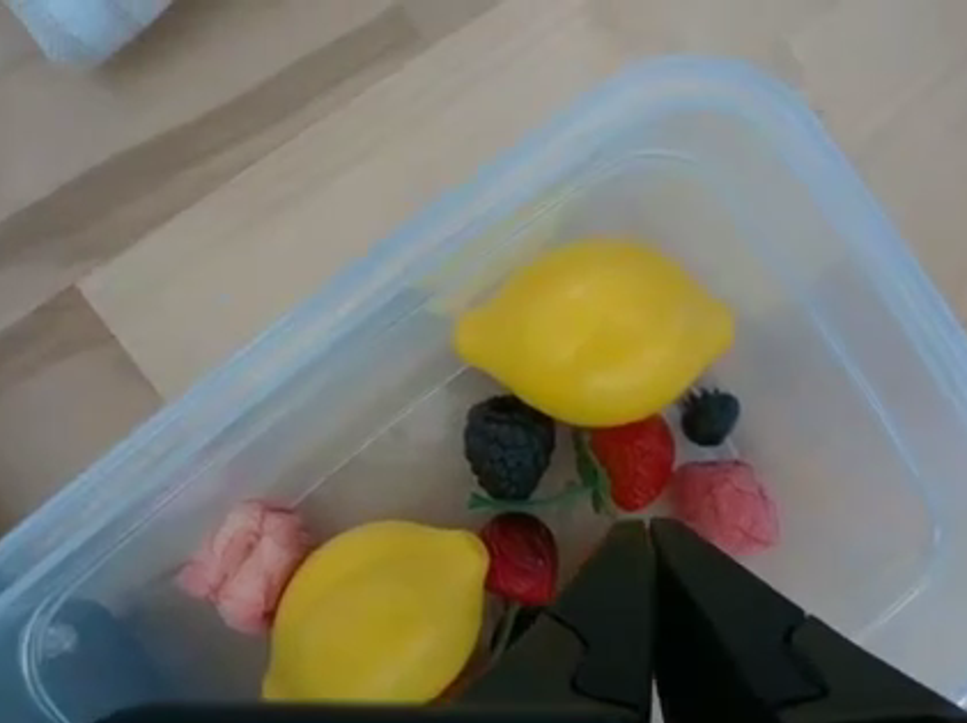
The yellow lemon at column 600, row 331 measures 0.046 meters across.
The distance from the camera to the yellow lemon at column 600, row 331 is 0.164 meters.
